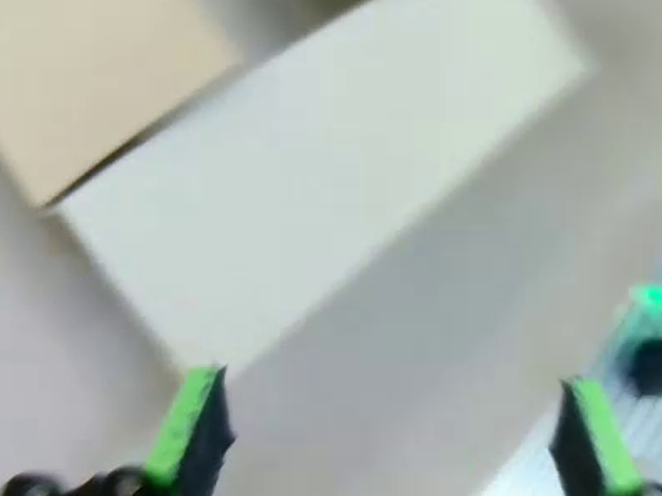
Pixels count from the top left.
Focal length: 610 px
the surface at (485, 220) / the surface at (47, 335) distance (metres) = 0.345
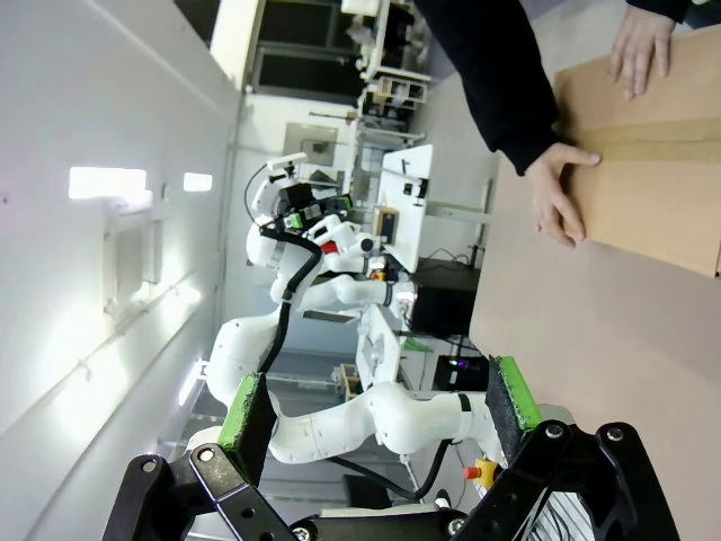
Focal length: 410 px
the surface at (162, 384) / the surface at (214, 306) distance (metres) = 1.811
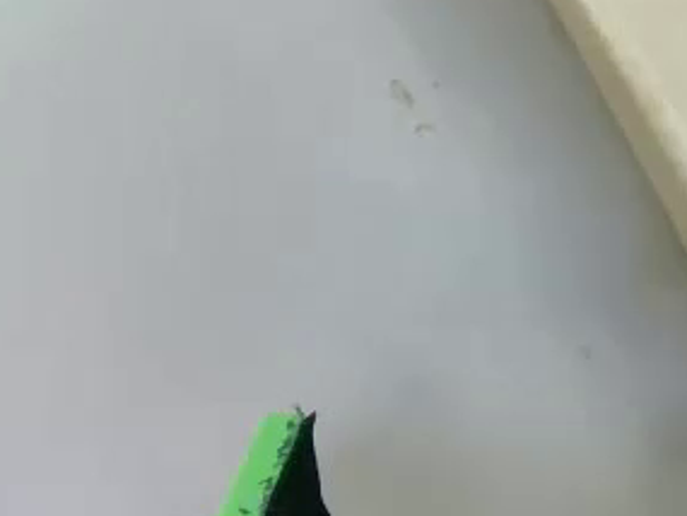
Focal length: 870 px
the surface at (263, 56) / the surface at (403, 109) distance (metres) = 0.050
